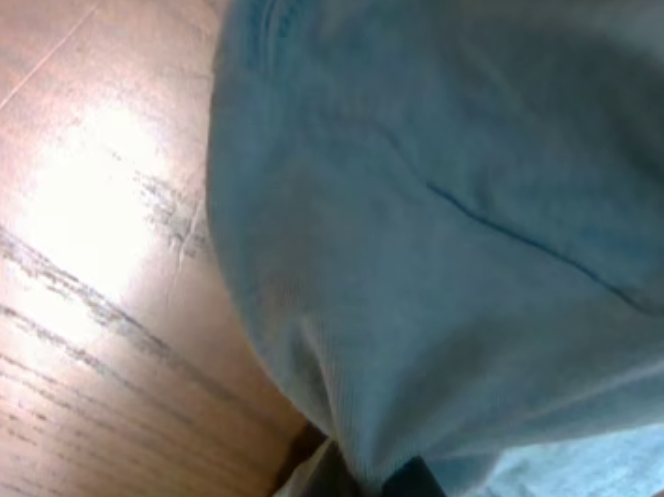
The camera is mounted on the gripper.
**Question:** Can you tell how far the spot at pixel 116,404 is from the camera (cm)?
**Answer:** 17.0 centimetres.

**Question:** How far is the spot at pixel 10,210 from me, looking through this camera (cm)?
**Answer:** 14.4 centimetres.

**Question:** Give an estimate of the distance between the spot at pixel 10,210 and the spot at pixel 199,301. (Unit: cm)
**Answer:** 4.8 centimetres.

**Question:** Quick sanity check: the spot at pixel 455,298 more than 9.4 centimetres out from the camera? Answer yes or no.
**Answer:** Yes.

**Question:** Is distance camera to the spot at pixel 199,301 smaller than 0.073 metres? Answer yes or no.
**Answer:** No.

